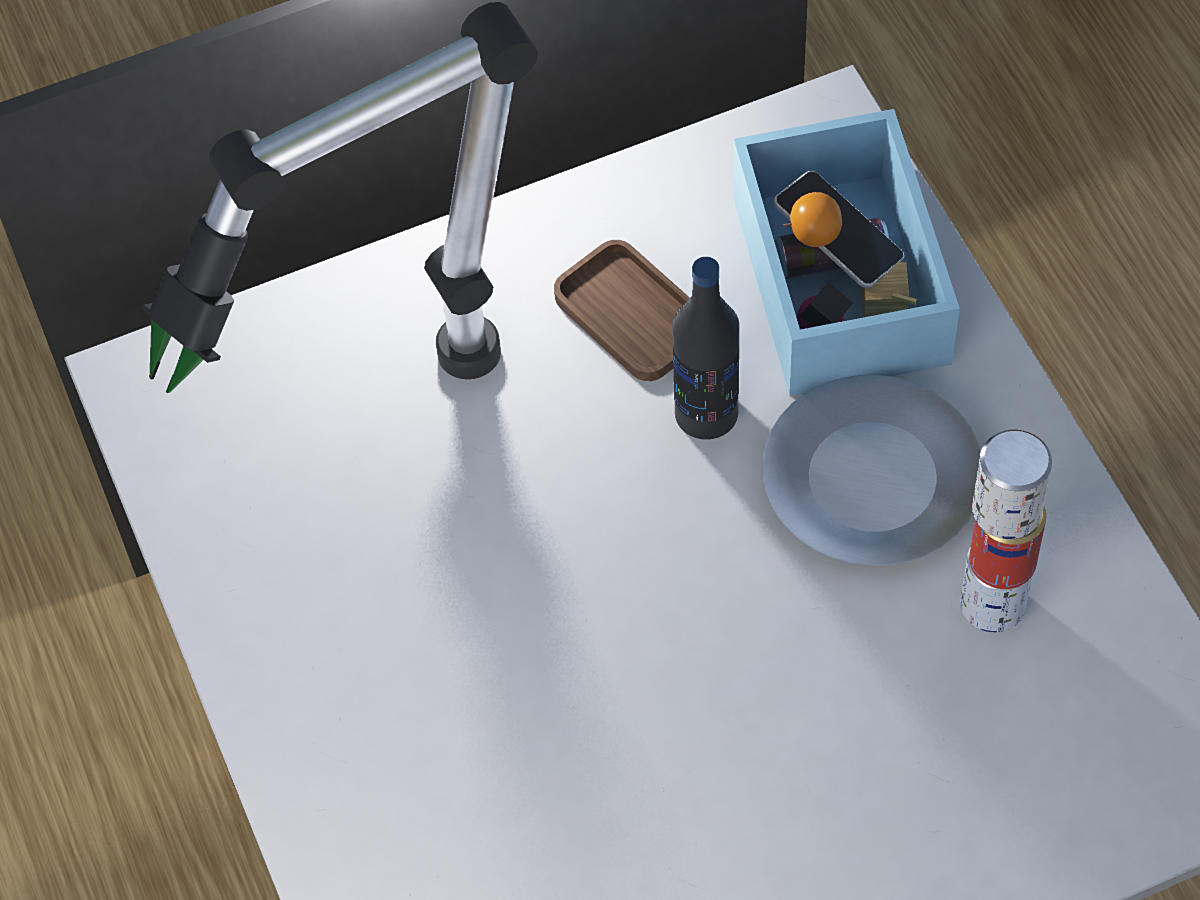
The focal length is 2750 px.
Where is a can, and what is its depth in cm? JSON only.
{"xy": [1011, 484], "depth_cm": 282.9}
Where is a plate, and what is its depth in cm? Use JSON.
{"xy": [872, 470], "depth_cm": 322.1}
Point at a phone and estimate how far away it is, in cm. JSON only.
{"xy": [854, 237], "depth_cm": 331.4}
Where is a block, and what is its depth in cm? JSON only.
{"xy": [826, 307], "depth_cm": 323.1}
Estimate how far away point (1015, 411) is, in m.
3.260
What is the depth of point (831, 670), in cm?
309.4
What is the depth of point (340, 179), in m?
3.549
